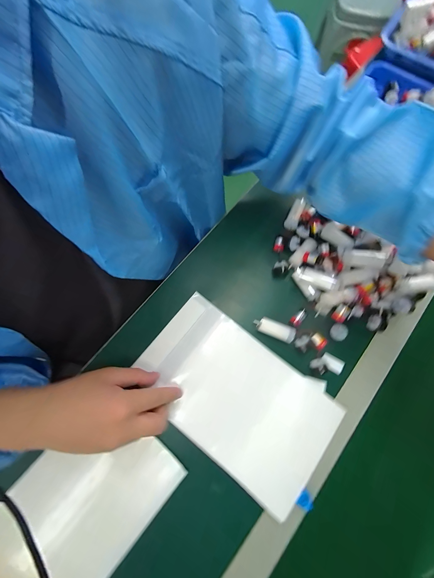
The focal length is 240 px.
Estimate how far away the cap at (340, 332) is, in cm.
33.5
